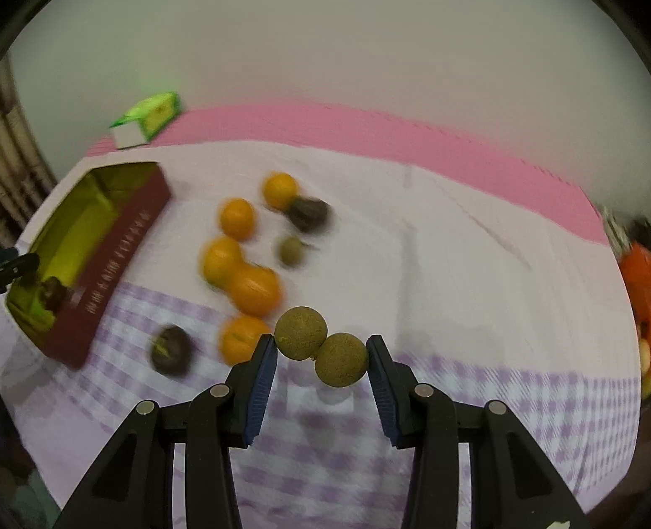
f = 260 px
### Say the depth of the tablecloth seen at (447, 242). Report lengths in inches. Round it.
That's 9in.

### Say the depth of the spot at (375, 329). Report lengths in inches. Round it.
That's 7in.

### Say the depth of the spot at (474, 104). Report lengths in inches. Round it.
That's 13in.

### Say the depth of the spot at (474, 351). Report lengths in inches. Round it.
That's 7in.

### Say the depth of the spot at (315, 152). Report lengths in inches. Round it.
That's 12in.

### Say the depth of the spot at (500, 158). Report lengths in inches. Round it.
That's 14in.

